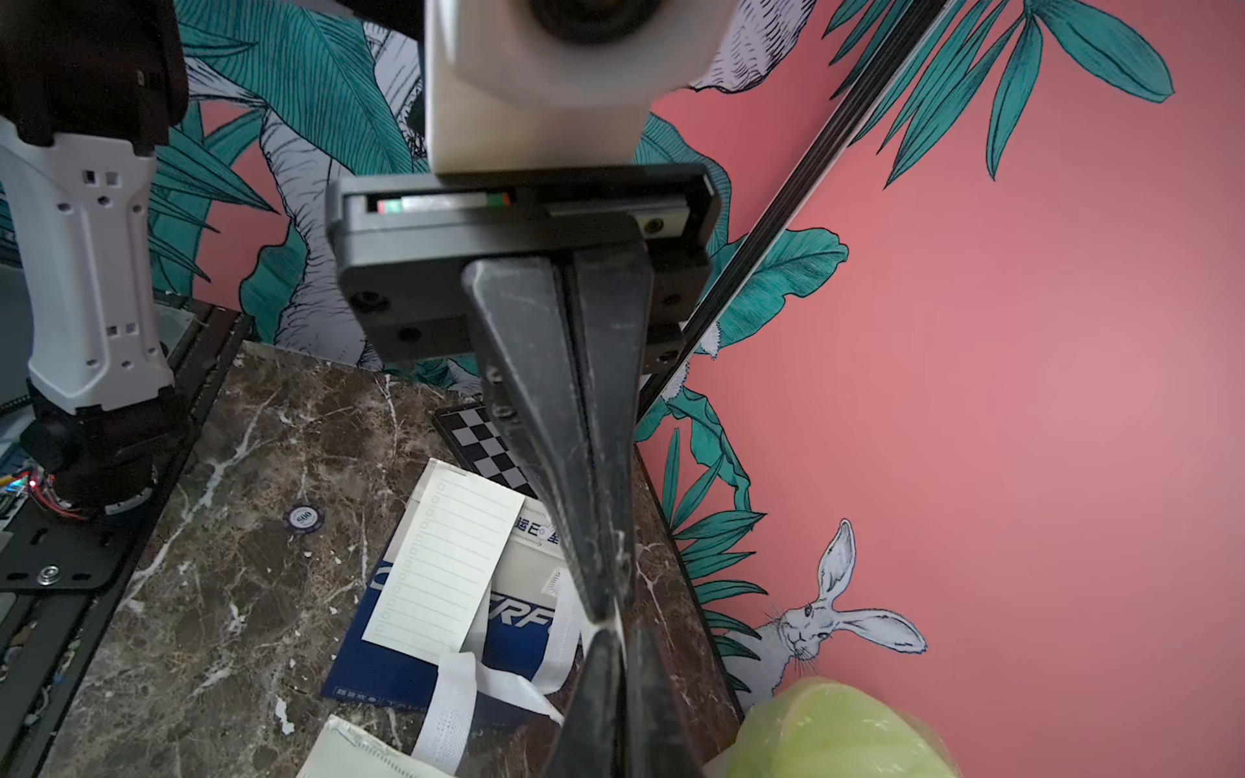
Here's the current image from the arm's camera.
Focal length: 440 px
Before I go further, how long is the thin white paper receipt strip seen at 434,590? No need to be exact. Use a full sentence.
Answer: The span of the thin white paper receipt strip seen at 434,590 along its longest direction is 137 millimeters.
